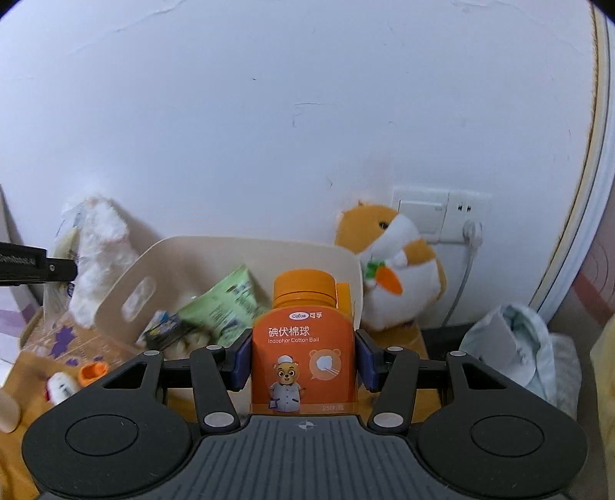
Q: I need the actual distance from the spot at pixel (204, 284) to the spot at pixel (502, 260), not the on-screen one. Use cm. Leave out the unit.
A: 52.8
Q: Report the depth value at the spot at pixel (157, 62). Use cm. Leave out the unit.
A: 26.2
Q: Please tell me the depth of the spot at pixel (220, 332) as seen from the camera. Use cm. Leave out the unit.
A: 34.6
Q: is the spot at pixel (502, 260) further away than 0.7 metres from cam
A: no
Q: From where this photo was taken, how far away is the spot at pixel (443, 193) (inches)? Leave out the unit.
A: 14.7
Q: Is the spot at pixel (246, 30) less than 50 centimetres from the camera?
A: yes
